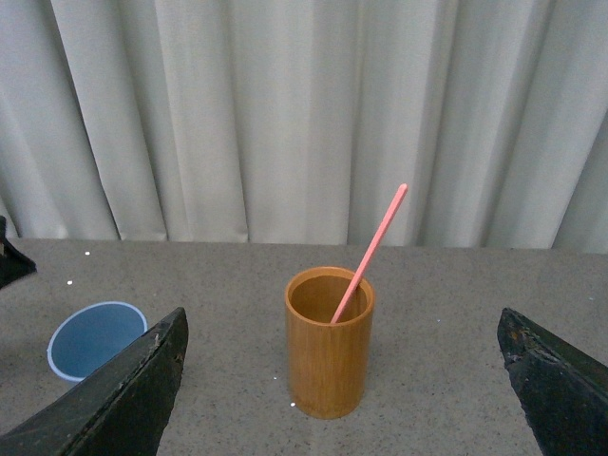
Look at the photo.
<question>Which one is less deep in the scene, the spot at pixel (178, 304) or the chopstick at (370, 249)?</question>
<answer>the chopstick at (370, 249)</answer>
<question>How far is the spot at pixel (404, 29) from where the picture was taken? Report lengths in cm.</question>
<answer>~49.8 cm</answer>
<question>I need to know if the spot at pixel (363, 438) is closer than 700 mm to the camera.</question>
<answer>yes</answer>
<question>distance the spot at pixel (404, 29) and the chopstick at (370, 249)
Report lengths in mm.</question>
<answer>~329 mm</answer>
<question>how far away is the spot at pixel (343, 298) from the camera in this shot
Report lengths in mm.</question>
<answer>~362 mm</answer>
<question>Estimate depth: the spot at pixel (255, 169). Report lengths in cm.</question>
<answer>~60.8 cm</answer>
